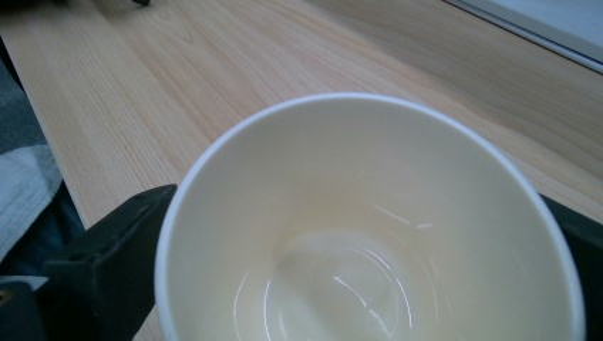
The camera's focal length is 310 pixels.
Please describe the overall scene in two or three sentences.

A cream-coloured, round, open container with a pale rim is seen from above, with dark gripper parts on either side of it. Behind it is a light wood-grain surface, and grey and dark blue fabric is partly visible at the left edge.

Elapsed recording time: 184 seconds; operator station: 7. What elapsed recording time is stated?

184 seconds

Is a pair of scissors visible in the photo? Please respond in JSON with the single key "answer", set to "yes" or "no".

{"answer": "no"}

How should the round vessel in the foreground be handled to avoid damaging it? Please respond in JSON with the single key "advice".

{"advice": "Hold it securely from opposite sides with moderate force, keep it upright, and lower it gently, as it may be breakable."}

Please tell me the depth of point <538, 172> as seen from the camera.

Around 0.174m

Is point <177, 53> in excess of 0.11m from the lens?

Yes

